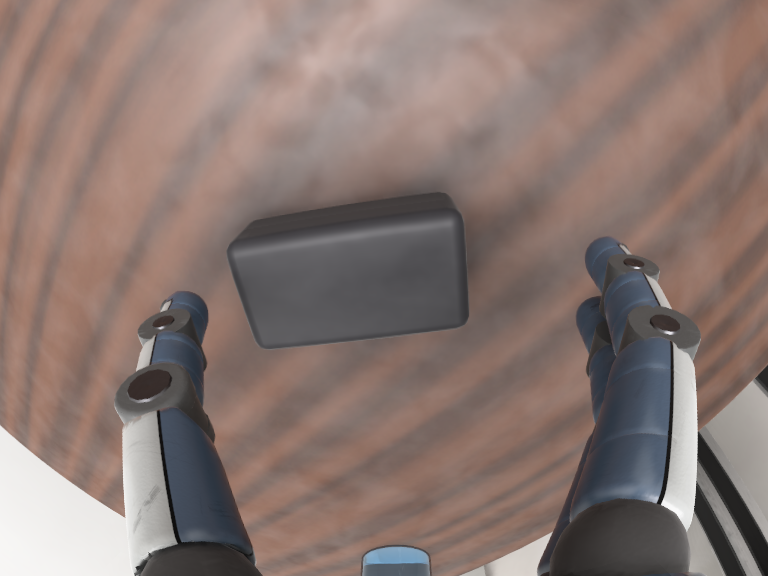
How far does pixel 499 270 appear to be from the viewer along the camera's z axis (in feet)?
0.579

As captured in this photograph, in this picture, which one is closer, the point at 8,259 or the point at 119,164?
the point at 119,164

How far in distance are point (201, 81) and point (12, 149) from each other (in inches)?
5.38

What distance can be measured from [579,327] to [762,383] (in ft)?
2.259

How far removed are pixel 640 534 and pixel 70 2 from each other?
0.857ft

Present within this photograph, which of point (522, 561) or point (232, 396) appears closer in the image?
point (232, 396)

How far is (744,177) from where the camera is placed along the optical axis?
148 millimetres

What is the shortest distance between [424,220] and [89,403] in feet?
0.908

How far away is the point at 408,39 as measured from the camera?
5.17 inches

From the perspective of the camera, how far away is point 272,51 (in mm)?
133

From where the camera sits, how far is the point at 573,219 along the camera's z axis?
164mm

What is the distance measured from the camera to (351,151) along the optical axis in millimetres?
153

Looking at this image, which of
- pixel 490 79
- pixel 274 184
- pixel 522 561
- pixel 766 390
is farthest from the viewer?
pixel 522 561

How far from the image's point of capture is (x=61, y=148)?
145 millimetres

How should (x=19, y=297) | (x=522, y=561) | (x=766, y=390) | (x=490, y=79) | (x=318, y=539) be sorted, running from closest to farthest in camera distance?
(x=490, y=79)
(x=19, y=297)
(x=318, y=539)
(x=766, y=390)
(x=522, y=561)

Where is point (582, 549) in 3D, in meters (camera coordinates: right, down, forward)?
(0.023, 0.030, 0.034)

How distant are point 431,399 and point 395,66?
0.170 metres

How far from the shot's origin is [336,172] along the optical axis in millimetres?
157

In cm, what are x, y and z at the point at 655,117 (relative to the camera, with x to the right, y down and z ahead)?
(12.7, -8.0, 14.0)

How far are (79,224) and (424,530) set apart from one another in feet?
1.096

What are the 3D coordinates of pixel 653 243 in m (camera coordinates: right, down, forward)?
(0.140, -0.023, 0.168)

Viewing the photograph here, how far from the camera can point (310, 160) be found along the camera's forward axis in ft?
0.506
